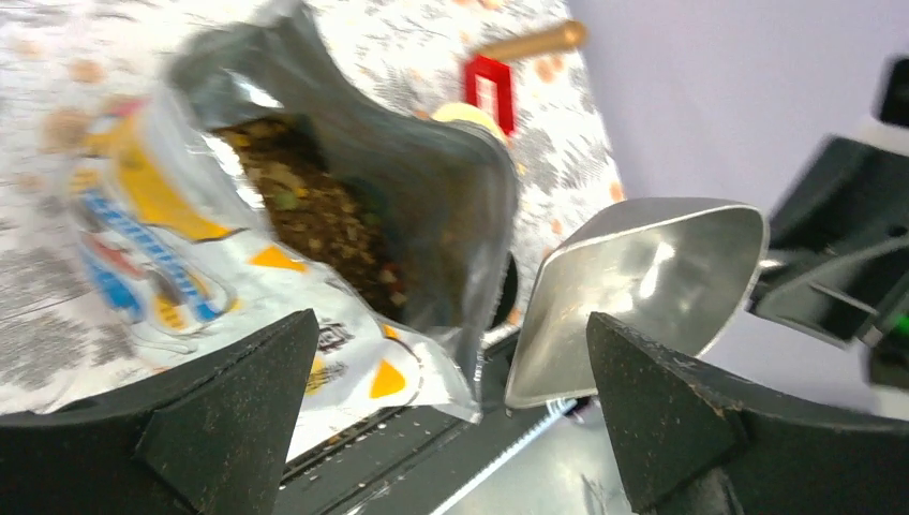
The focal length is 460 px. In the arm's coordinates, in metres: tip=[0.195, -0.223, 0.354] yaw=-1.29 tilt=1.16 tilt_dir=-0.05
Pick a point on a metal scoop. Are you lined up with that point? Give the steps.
Metal scoop: pixel (657, 262)
Going straight down, the gripper lands at: (333, 329)
Offset right in the picture ≈ 0.103 m
Offset up in the picture ≈ 0.029 m
Picture right, in the arm's axes = (cos(yaw), sin(yaw)) = (cos(-1.29), sin(-1.29)) = (0.277, -0.961)
Picture up, in the arm's axes = (-sin(yaw), cos(yaw)) = (0.961, 0.277)
Move = offset right * picture right + offset up * picture up = 0.103 * (0.277, -0.961) + 0.029 * (0.961, 0.277) = (0.056, -0.091) m
Target = tip + move = (0.195, -0.223) + (0.056, -0.091) = (0.251, -0.314) m
Length of the move = sqrt(0.056^2 + (-0.091)^2) = 0.107 m
Lined up (within 0.02 m)? 0.107 >= 0.02, so no
